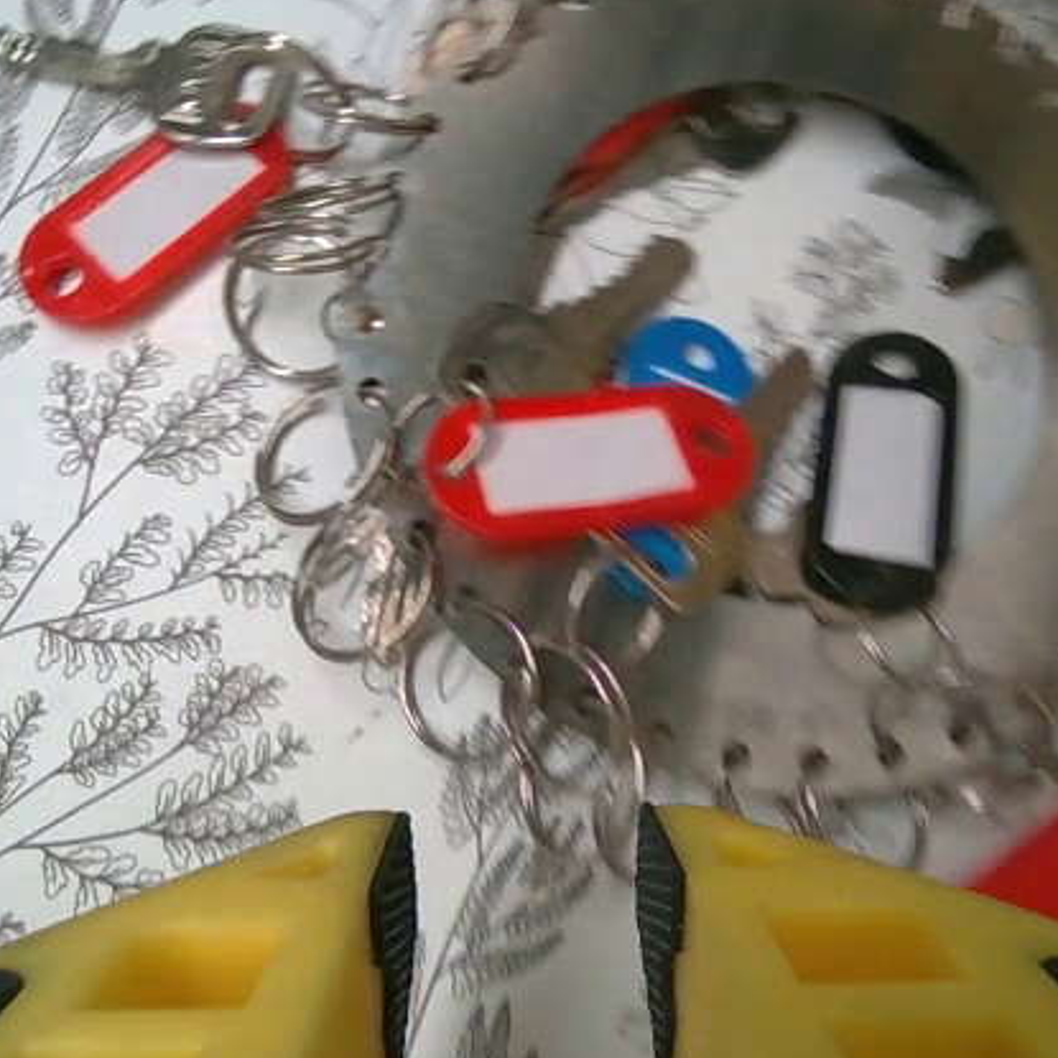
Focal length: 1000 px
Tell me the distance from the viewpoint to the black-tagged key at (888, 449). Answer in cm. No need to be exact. ~16 centimetres.
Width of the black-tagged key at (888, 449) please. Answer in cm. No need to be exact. ~2 centimetres.
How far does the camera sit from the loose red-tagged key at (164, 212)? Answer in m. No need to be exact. ~0.16 metres.
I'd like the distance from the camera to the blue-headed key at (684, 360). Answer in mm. ~159 millimetres.
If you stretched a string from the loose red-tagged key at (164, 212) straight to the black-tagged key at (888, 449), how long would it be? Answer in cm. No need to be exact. ~12 centimetres.
